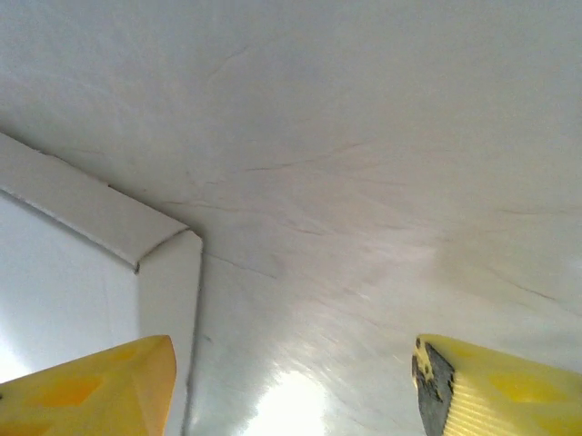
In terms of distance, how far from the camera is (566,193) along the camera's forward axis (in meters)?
0.08

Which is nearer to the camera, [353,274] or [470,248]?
[470,248]

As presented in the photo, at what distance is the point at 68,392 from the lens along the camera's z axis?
72 millimetres

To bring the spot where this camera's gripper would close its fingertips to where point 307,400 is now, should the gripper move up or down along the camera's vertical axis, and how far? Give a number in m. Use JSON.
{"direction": "down", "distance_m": 0.045}

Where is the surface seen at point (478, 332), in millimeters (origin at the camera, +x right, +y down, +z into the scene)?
(57, 34, 106)

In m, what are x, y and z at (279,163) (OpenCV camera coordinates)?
(-0.002, -0.017, 0.110)

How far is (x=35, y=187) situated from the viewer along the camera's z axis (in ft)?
0.45

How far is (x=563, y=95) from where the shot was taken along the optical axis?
0.07 m

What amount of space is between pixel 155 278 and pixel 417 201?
3.54 inches

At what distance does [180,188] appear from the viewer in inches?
5.27

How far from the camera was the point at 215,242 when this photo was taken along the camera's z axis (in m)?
0.14

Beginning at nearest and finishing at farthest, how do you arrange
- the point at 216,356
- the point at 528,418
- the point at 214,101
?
the point at 528,418
the point at 214,101
the point at 216,356

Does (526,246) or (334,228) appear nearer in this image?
(526,246)

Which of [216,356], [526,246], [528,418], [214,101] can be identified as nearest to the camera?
[528,418]

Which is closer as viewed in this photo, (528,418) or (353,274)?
(528,418)

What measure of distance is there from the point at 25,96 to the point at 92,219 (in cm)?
7.1

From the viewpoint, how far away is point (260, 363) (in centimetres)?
16.1

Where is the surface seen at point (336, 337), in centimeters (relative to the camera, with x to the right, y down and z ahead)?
(1.9, 4.4, 13.2)

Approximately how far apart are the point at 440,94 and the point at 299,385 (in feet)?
0.42

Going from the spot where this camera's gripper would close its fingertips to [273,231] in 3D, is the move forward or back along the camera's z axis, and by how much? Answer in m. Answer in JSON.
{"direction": "forward", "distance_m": 0.030}

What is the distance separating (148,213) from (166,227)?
1.1cm

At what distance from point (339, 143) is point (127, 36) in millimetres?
77

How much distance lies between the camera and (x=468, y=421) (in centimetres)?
6.6

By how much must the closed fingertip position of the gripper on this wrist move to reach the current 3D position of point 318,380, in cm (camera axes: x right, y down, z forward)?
(1.2, 3.2, 5.5)

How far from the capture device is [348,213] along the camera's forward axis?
0.11 m

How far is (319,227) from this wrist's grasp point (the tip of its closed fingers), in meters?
0.04
